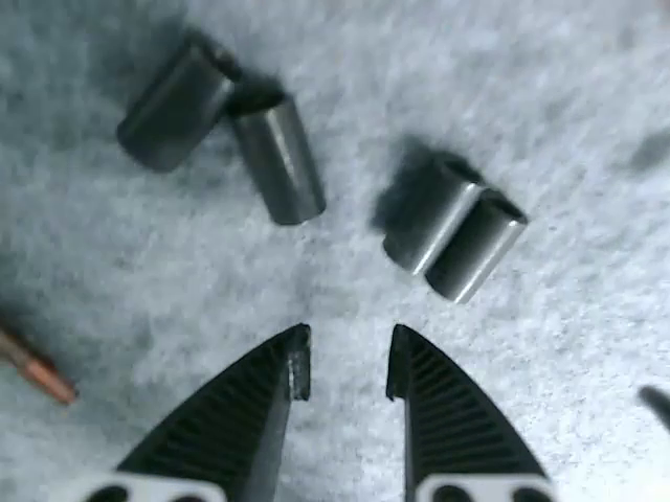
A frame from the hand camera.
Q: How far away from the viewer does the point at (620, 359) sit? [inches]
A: 7.5 inches.
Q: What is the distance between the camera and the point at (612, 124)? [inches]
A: 5.3 inches.
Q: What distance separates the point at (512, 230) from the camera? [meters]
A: 0.137 meters.
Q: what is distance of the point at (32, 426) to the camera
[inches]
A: 8.3 inches.
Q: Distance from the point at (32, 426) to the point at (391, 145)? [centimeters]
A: 20.2 centimeters.
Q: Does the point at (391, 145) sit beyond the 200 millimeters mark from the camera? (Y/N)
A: N.
